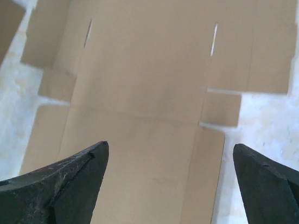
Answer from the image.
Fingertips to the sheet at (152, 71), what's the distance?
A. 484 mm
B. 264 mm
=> B
